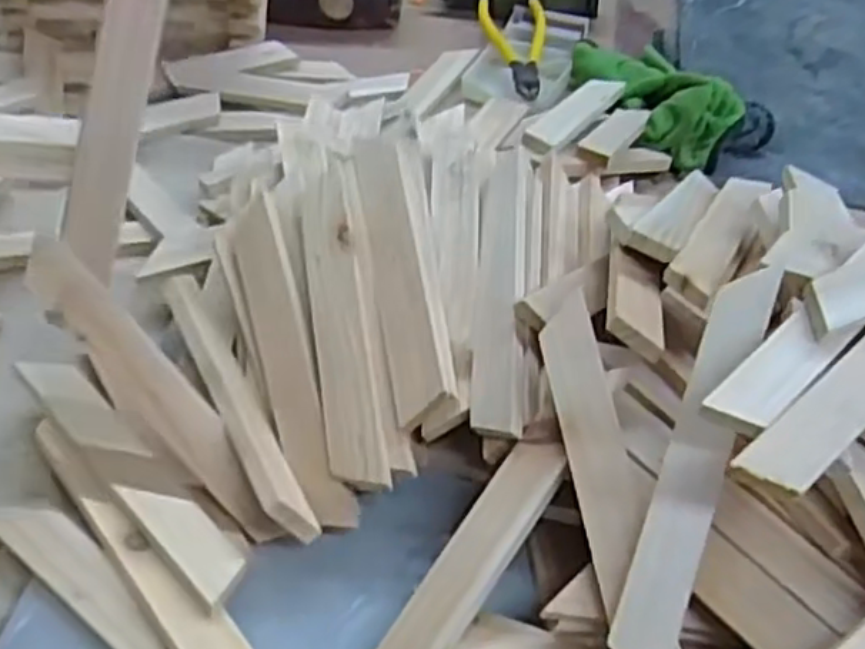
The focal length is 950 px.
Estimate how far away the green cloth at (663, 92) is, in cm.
74.8
